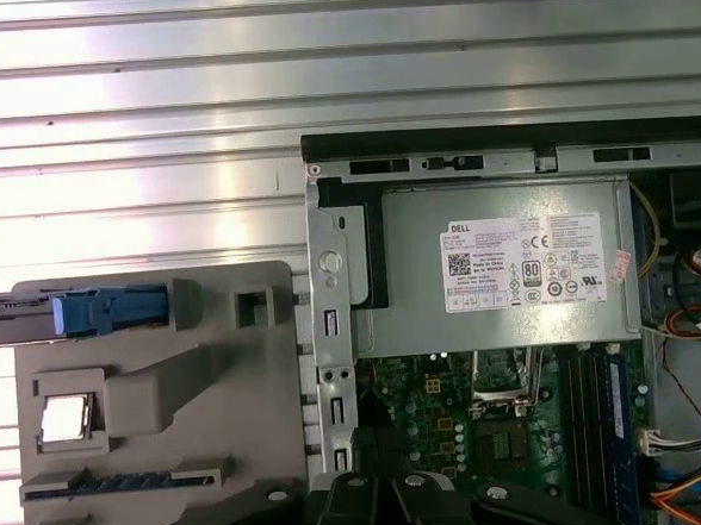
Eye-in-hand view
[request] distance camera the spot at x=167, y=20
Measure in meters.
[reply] Estimated at 0.388 meters.
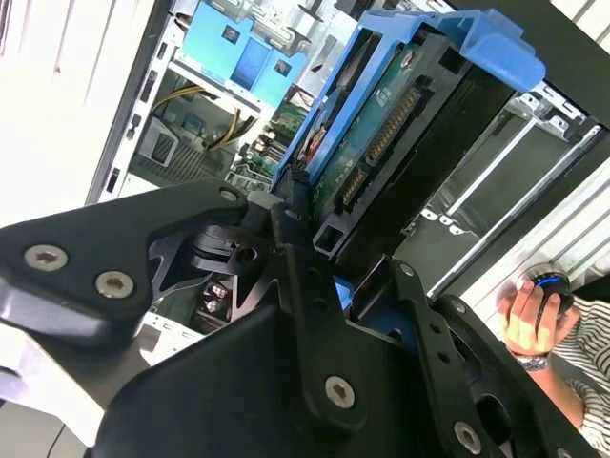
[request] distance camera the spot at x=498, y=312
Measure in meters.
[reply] Estimated at 0.602 meters.
